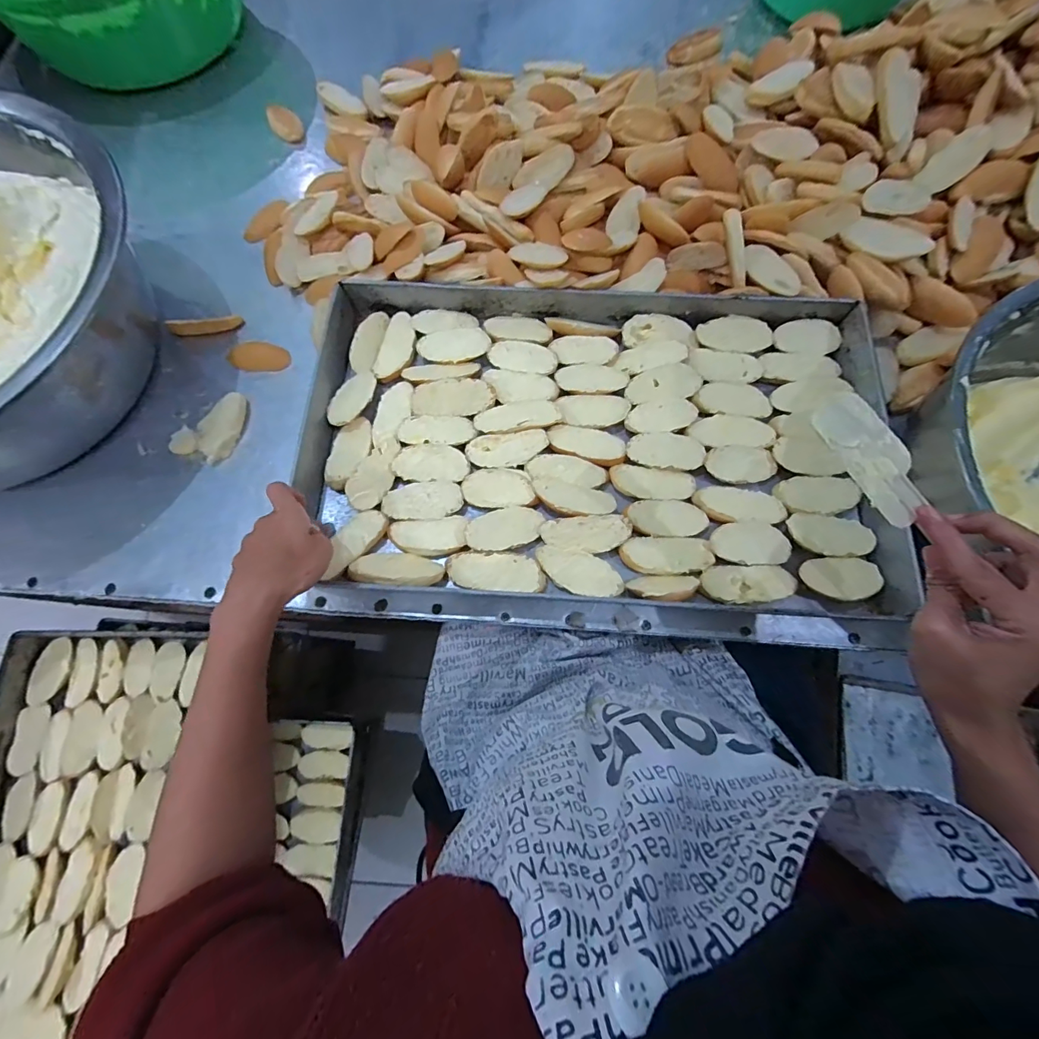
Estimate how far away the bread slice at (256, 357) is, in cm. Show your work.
Endpoints: (228, 357), (291, 357)
Actual span ≈ 7.8 cm
Span in pixels = 291 - 228 = 63 px
Focal length ≈ 440 px
Distance = focal length × actual span / span in pixels = 440 × 7.8 / 63 = 54.5 cm
